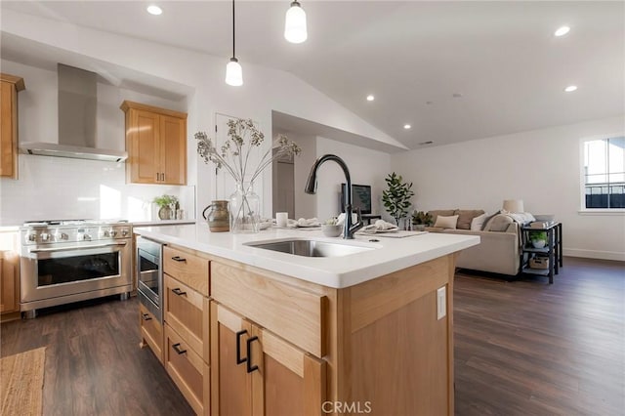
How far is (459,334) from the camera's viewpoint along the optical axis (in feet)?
7.21

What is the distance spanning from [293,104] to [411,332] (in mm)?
4311

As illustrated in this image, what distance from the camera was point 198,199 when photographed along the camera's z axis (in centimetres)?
351

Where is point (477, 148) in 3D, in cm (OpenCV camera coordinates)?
(395, -142, 651)

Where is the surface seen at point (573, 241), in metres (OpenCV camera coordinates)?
(5.14, 0.66, 5.33)

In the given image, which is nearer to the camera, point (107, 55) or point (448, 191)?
point (107, 55)

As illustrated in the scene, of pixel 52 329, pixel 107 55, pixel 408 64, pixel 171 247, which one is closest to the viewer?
pixel 171 247

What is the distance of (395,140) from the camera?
6.96 meters

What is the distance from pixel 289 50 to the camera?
3.77 meters

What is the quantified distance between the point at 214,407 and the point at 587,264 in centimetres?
623

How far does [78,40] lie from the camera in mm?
2758

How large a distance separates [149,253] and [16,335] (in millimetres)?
1696

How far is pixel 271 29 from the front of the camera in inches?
127

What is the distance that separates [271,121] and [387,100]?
2.26 metres

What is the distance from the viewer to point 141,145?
344cm

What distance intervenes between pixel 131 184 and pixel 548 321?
4842 mm

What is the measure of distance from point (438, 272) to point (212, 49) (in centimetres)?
376

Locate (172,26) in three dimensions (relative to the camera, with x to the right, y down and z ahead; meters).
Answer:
(-1.52, -1.97, 2.95)

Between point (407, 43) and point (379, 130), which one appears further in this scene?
point (379, 130)

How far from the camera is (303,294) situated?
2.28 feet

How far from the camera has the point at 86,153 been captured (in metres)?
3.11

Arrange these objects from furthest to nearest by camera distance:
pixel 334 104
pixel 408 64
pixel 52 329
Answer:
pixel 334 104, pixel 408 64, pixel 52 329

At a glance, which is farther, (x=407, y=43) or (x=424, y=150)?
(x=424, y=150)
